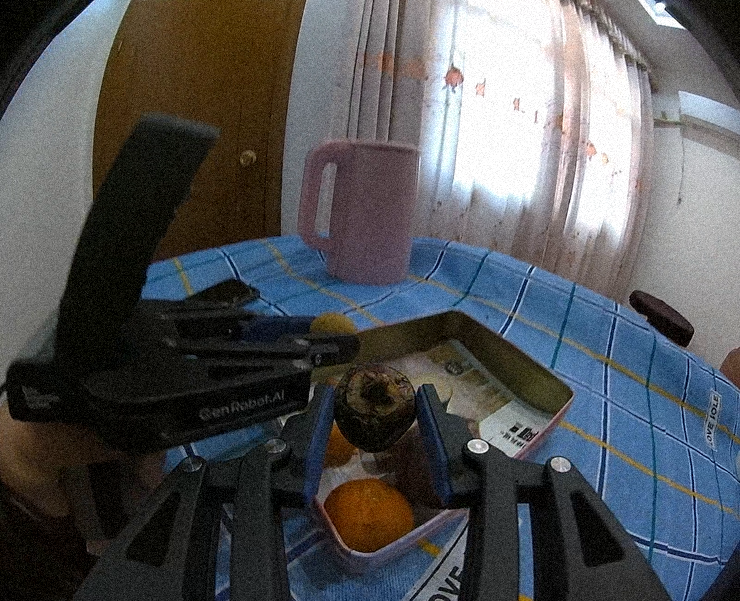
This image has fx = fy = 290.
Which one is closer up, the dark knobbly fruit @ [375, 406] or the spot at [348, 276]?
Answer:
The dark knobbly fruit @ [375, 406].
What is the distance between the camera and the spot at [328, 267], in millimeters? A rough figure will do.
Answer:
440 mm.
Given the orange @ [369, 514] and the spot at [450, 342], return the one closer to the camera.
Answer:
The orange @ [369, 514].
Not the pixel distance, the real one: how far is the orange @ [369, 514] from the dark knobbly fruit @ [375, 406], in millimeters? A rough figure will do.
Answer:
52 mm.
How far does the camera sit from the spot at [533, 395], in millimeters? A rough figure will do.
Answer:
209 mm.
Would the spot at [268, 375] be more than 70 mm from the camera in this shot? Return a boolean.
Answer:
True
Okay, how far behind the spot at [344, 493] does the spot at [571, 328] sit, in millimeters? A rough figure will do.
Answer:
206 mm.
